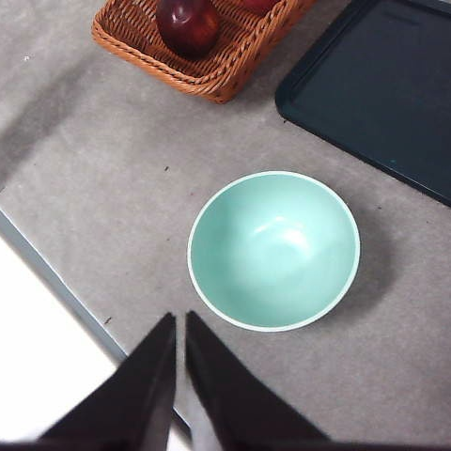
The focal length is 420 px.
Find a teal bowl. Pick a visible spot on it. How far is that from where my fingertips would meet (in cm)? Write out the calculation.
Where the fingertips would meet: at (181, 325), depth ≈ 12.3 cm
Teal bowl: at (274, 246), depth ≈ 34.9 cm
Ahead = object depth − fingertip depth = 34.9 − 12.3 = 22.6 cm
Right of the fingertips ≈ 7.8 cm
Down from the fingertips ≈ -1.1 cm
Distance = √(ahead² + right² + down²) = √(22.6² + 7.8² + (-1.1)²) = 23.9 cm
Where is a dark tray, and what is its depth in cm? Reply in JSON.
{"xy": [381, 88], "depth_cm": 37.1}
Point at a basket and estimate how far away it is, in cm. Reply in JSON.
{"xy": [124, 27], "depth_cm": 47.0}
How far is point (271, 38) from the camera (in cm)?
40.1
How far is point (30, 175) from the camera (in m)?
0.49
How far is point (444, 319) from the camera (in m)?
0.29
